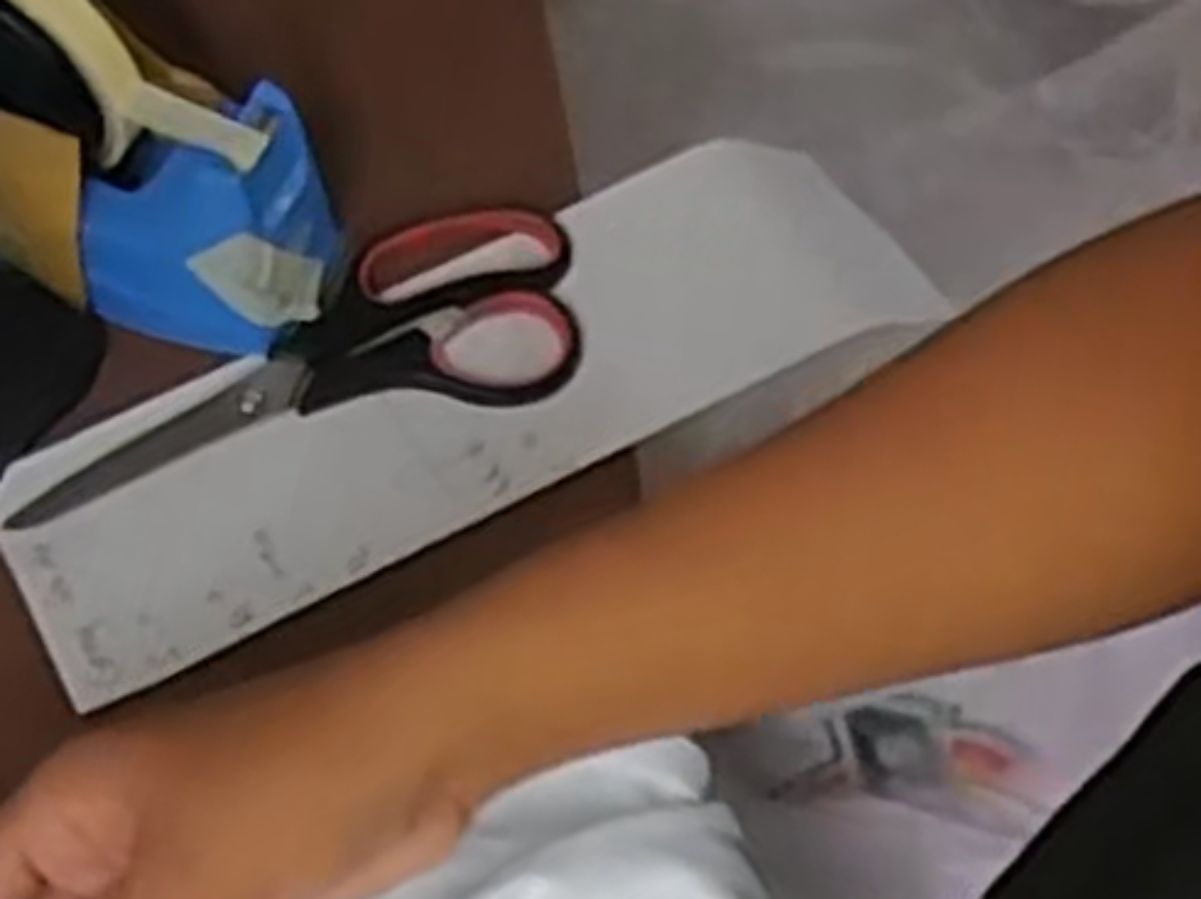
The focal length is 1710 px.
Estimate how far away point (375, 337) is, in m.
0.51
